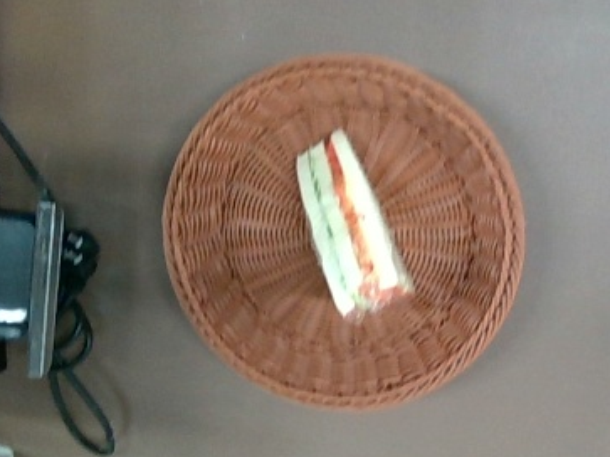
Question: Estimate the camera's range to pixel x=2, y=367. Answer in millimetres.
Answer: 668 millimetres.

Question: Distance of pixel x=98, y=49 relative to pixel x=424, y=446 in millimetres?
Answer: 464 millimetres.

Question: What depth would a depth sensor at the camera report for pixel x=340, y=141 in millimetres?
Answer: 517 millimetres.

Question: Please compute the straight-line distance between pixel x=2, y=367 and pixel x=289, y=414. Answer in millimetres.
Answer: 288 millimetres.

